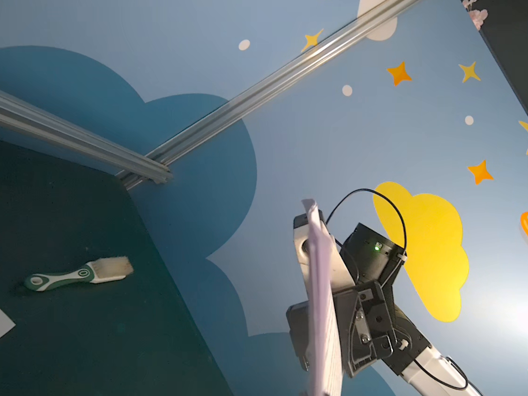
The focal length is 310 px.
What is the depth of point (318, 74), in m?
0.772
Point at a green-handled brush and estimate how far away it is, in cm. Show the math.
Pixel: (112, 269)
Edges: (24, 284), (131, 265)
Size in pixels = √((131 - 24)² + (284 - 265)²) = 109 px
Actual size ≈ 16.5 cm
Distance = focal length × actual size / size in pixels = 310 × 16.5 / 109 = 46.9 cm
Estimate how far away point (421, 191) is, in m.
0.767
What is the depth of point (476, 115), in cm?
77.2
